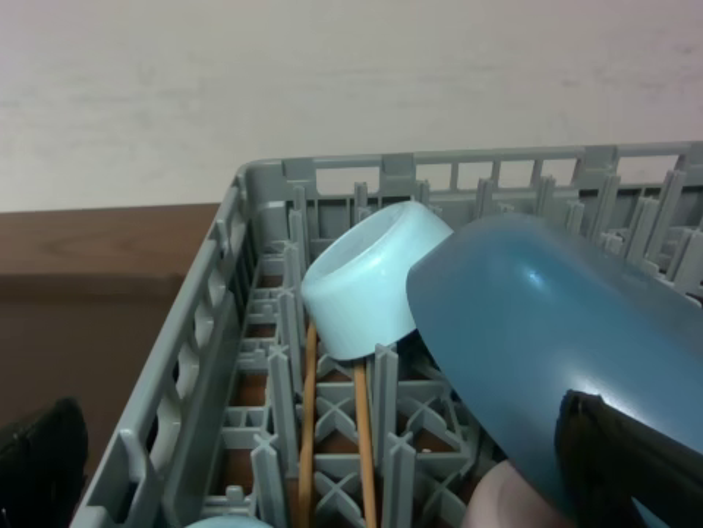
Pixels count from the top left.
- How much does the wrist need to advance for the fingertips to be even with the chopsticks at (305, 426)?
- 143 millimetres from the fingertips.
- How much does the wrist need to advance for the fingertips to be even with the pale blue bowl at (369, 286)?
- 163 millimetres from the fingertips.
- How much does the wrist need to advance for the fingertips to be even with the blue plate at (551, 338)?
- 53 millimetres from the fingertips.
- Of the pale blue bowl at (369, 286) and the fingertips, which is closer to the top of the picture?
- The pale blue bowl at (369, 286) is nearer the top of the picture than the fingertips.
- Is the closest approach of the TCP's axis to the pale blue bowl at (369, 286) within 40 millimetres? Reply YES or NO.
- NO
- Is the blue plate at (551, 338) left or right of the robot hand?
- The blue plate at (551, 338)? right.
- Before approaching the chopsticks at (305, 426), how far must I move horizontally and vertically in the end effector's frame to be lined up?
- Move the gripper 5 millimetres left and 133 millimetres down.
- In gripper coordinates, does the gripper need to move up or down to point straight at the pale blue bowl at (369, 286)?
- Move the gripper down.
